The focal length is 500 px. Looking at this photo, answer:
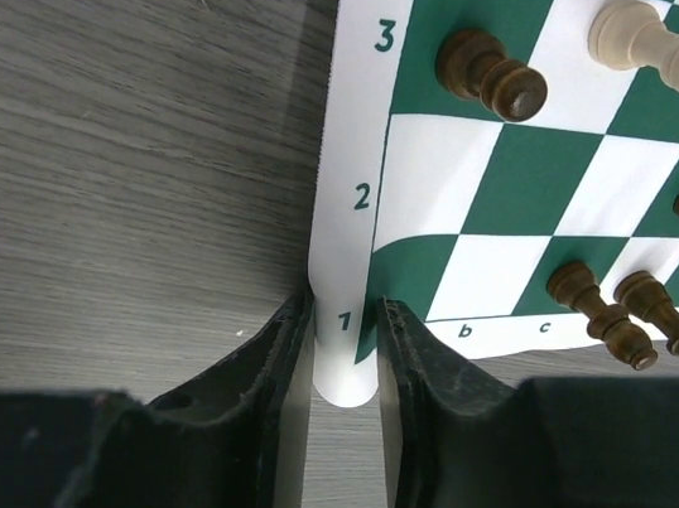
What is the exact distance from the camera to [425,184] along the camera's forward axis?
0.457ft

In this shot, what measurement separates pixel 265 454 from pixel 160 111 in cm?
7.9

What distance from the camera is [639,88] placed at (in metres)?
0.139

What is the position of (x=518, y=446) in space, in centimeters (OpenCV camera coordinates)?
(1.4, 1.5, 3.7)

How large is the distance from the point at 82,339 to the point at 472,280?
12.2 cm

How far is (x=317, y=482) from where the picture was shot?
0.221 metres

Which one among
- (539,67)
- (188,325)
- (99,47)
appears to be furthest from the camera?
(188,325)

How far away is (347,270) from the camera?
13.7 centimetres

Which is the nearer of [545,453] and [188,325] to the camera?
[545,453]

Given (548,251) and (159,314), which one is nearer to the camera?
(159,314)

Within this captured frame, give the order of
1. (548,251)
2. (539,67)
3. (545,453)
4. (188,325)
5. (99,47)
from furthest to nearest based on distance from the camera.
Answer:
1. (548,251)
2. (188,325)
3. (539,67)
4. (99,47)
5. (545,453)

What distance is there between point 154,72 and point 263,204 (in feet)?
0.133

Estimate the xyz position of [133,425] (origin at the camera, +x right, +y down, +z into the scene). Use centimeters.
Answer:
(-1.4, 1.1, 3.3)

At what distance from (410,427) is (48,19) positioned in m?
0.097

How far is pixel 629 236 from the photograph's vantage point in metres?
0.179

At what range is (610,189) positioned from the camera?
0.162 m

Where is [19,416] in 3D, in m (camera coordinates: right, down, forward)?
(-0.021, 0.011, 0.033)

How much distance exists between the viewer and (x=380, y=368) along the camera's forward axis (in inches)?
4.93

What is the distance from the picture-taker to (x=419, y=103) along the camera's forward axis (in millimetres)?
123

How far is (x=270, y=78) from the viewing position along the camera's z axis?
11.1cm

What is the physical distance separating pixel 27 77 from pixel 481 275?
0.453ft

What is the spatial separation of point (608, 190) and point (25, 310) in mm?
177

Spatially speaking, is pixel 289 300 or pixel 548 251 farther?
pixel 548 251
